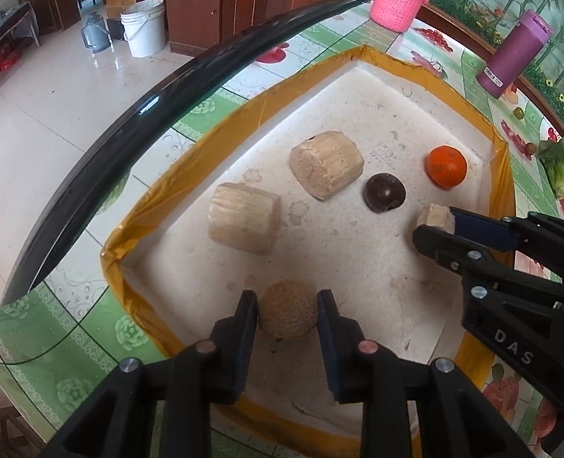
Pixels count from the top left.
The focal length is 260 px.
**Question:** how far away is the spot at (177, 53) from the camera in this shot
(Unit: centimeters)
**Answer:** 130.0 cm

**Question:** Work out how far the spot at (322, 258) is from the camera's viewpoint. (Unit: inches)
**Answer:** 5.8 in

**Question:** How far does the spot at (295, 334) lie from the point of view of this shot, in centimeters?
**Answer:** 11.1 cm

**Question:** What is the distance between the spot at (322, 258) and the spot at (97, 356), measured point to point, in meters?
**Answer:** 0.139 m

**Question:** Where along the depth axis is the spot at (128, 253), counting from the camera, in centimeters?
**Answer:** 10.5 cm

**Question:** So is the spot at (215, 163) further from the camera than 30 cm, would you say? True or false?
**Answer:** False

